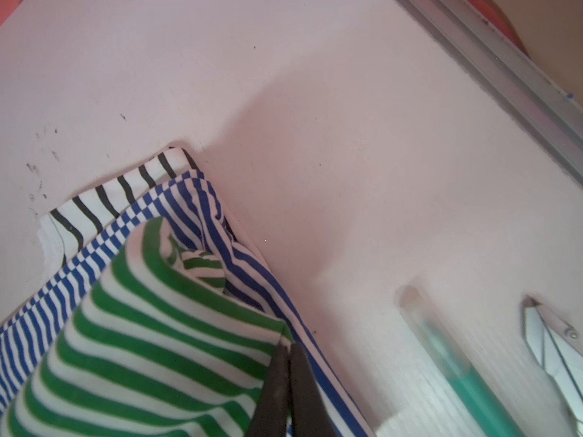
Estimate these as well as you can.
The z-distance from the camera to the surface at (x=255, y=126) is 17 cm.
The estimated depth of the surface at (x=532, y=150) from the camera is 14 cm.
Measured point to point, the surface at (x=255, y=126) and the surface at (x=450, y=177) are 13 cm apart.
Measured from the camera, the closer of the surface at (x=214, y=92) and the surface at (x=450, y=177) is the surface at (x=450, y=177).
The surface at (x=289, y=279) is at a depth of 16 cm.
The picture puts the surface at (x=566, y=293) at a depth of 13 cm.
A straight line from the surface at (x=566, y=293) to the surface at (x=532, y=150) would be 7 cm long.
